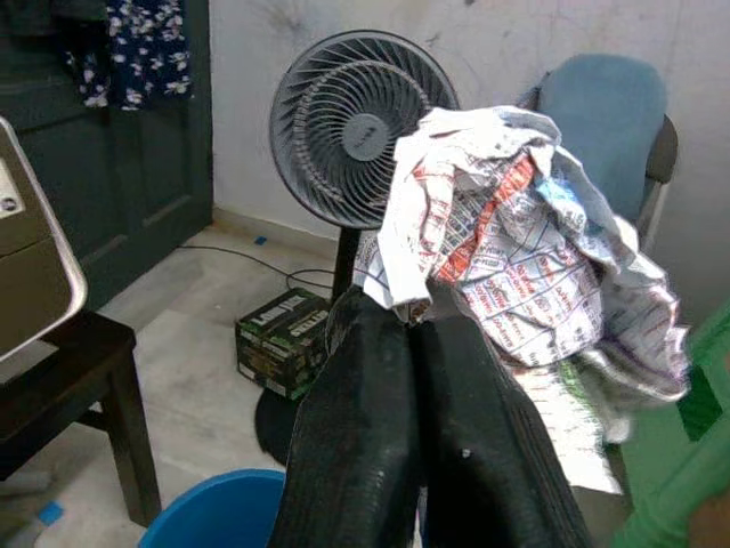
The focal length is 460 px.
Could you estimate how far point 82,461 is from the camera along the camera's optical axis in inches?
34.13

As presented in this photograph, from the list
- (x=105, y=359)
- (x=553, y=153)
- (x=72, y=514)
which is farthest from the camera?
(x=72, y=514)

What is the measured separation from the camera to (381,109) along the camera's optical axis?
594mm

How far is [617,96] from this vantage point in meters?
1.019

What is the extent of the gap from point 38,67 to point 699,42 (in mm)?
1390

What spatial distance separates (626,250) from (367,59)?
0.525 m

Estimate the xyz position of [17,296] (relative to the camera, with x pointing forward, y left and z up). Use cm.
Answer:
(41.5, 31.1, -2.2)

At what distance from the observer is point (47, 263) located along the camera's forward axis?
0.438m

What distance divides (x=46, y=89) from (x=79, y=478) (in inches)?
29.22

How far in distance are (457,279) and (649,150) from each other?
44.28 inches

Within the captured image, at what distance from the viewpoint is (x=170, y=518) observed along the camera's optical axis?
1.867ft

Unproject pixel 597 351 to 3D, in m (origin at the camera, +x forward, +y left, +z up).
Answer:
(0.130, -0.065, -0.022)

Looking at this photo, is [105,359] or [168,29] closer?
[105,359]

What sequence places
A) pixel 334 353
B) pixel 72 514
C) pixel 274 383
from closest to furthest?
pixel 334 353
pixel 72 514
pixel 274 383

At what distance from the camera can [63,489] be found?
2.714 ft

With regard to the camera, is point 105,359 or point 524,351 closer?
point 524,351

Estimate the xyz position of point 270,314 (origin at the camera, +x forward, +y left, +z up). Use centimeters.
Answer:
(105.6, 21.4, -9.8)

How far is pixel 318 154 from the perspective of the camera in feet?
2.019

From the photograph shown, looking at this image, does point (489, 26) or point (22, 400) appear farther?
point (489, 26)

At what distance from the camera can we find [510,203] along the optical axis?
0.397ft

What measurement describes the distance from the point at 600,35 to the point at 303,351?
3.295 feet

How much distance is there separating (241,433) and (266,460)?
8.3 cm

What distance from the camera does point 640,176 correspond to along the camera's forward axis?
102.9cm
